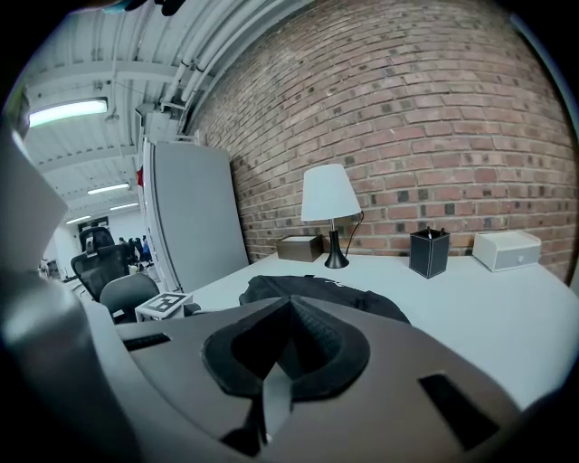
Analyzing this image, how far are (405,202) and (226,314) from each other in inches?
23.96

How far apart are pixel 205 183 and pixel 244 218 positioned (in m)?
0.382

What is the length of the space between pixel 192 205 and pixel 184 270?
37.8cm

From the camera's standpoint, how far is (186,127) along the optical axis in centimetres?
150.8

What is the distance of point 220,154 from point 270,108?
0.452 meters

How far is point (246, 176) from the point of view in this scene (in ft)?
2.992

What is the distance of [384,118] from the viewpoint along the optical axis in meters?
0.377

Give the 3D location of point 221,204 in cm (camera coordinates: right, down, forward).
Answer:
(-46.7, -17.2, 85.2)

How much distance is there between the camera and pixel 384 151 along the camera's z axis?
0.420 m

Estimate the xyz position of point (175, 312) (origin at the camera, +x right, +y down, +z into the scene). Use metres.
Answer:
(-0.144, 0.103, 0.126)

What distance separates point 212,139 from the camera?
1116 mm

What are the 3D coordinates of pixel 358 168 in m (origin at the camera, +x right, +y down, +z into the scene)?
(0.276, -0.252, 0.497)

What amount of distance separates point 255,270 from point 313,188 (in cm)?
43.6

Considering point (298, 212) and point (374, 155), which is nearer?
point (374, 155)

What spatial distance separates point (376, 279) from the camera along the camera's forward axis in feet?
1.197

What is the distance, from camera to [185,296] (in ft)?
0.537

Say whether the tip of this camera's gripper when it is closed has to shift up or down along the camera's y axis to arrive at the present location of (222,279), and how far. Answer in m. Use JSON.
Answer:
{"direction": "down", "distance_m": 0.169}

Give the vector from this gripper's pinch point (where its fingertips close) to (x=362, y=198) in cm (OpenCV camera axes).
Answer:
(30.1, -18.5, 41.3)

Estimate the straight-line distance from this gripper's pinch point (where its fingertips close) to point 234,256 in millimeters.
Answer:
917

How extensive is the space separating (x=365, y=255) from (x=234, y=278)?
579mm

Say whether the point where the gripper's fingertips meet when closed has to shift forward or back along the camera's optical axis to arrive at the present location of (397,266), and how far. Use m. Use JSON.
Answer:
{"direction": "forward", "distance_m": 0.293}

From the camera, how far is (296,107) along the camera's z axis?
572mm

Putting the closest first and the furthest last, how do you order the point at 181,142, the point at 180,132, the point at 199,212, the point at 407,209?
the point at 407,209 → the point at 199,212 → the point at 181,142 → the point at 180,132

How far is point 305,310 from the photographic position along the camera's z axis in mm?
85

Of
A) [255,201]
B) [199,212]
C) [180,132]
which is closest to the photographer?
[199,212]

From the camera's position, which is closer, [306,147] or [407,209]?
[407,209]

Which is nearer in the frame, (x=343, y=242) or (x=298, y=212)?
(x=343, y=242)
